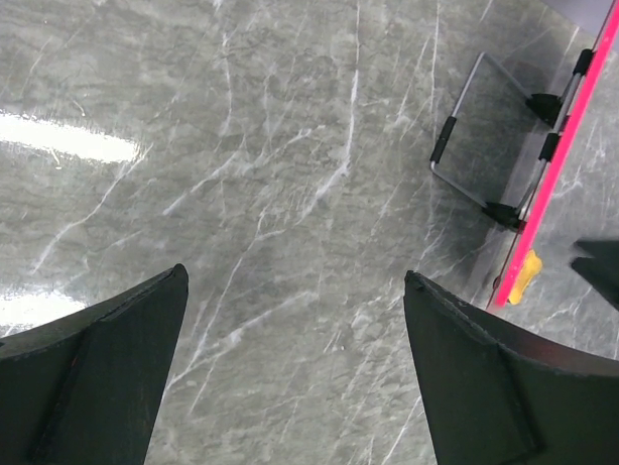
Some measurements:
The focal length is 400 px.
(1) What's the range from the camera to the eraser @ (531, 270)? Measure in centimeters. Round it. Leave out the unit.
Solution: 51
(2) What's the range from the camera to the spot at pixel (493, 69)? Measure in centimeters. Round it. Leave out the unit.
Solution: 46
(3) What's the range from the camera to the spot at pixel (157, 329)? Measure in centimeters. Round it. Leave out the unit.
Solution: 12
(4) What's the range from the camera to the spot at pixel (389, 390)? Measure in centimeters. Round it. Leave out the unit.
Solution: 46
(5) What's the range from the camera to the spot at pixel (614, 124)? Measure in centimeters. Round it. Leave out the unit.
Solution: 58
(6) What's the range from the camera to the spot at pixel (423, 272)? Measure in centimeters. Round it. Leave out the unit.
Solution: 46
